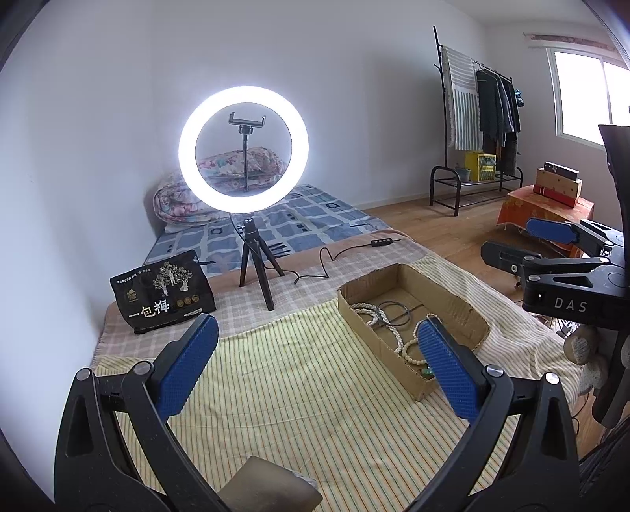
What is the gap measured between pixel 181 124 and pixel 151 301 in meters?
1.382

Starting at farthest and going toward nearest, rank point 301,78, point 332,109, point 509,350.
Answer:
point 332,109, point 301,78, point 509,350

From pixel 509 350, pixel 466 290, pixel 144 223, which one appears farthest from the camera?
pixel 144 223

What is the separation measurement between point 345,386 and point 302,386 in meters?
0.067

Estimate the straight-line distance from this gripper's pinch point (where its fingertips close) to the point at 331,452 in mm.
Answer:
252

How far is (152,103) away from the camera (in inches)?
45.10

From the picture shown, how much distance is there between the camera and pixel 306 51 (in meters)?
1.354

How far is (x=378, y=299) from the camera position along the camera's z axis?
0.495 meters

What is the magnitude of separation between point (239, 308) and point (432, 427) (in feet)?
1.497

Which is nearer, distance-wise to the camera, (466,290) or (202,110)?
(202,110)

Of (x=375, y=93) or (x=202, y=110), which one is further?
(x=375, y=93)

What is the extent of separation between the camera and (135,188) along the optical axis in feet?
2.884

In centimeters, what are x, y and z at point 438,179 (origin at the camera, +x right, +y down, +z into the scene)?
(107.9, -60.7, 189.4)

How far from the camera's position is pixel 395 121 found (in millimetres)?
1817

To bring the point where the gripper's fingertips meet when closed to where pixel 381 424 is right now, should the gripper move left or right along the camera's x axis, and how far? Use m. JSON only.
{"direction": "right", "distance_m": 0.091}

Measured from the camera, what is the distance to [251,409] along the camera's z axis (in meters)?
0.299

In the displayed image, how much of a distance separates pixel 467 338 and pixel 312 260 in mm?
460

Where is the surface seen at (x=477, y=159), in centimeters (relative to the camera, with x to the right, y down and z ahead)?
(147.9, -81.5, 174.9)

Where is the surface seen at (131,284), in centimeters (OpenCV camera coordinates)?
(-41.7, 8.2, 42.7)

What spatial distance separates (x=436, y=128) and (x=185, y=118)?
2202 mm

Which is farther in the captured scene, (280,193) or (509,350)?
(280,193)

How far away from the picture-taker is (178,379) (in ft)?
0.205

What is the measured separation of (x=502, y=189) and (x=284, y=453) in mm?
3509

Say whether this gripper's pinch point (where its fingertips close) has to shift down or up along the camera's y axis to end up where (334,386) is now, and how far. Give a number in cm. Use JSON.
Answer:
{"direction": "down", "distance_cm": 17.7}

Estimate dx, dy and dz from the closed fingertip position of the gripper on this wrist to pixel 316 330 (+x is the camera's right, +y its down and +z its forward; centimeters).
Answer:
(0.1, 12.1, 31.5)

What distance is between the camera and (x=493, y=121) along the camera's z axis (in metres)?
1.551

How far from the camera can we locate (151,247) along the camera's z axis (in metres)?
0.994
